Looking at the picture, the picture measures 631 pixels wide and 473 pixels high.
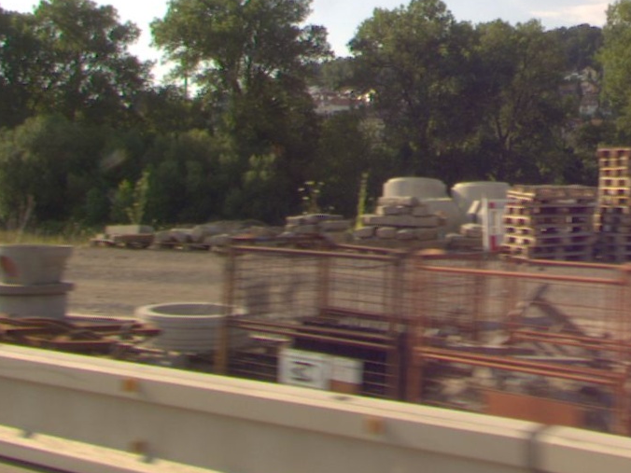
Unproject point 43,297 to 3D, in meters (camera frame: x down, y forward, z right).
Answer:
(0.44, 8.17, -2.09)

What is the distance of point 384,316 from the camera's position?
938cm

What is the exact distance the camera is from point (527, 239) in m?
13.6

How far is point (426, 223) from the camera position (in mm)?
14957

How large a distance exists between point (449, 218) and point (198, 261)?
15.9 feet

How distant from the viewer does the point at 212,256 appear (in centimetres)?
1517

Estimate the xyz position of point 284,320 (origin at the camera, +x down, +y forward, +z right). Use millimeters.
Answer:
(777, 9363, -257)

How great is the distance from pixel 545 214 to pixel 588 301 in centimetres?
445

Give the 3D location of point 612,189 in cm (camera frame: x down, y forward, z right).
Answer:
(-67, 1415, 473)

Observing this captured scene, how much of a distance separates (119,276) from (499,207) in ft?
19.4

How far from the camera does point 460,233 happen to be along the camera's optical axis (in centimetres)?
1731

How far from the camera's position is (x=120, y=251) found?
16269 mm

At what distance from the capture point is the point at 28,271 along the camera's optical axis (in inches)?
320

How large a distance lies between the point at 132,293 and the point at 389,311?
131 inches

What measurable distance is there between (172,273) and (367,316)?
14.3 feet

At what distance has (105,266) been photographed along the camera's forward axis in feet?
46.3

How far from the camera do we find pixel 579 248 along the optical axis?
14.1m
